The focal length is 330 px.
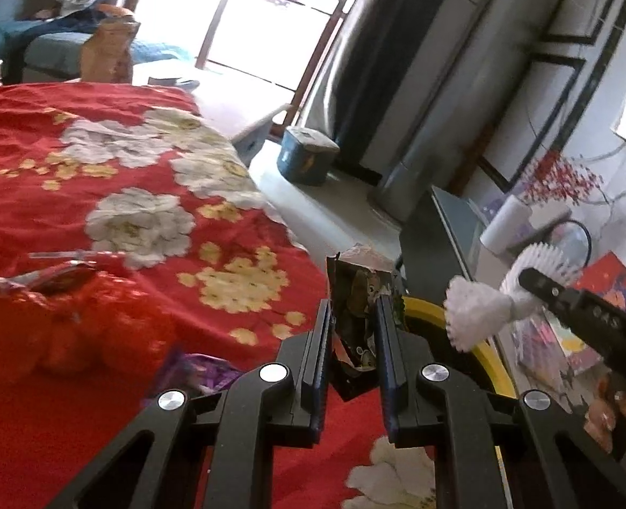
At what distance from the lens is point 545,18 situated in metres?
1.16

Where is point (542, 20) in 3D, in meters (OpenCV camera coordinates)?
(1.259, -1.314, 1.166)

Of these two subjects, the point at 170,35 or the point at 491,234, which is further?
the point at 170,35

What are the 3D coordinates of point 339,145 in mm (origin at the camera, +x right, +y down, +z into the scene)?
(156, -663, 1937)

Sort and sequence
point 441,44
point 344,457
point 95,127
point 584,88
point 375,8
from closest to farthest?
point 344,457 < point 95,127 < point 584,88 < point 375,8 < point 441,44

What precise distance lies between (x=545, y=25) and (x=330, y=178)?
1.67m

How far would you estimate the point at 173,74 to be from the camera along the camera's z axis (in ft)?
3.74

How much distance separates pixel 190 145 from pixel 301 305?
11.70 inches

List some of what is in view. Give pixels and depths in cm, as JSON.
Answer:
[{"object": "dark snack wrapper", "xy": [359, 299], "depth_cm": 11.8}]

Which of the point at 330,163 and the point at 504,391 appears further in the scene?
the point at 330,163

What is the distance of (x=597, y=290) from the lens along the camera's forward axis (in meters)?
0.67

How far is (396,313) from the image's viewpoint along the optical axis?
4.37 inches

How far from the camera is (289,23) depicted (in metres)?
1.87

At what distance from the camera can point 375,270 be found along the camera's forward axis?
0.12 meters

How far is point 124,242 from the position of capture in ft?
0.88

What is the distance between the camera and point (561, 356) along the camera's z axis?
0.64 meters

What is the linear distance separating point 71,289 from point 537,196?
1164mm

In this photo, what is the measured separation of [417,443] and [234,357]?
18.0 cm
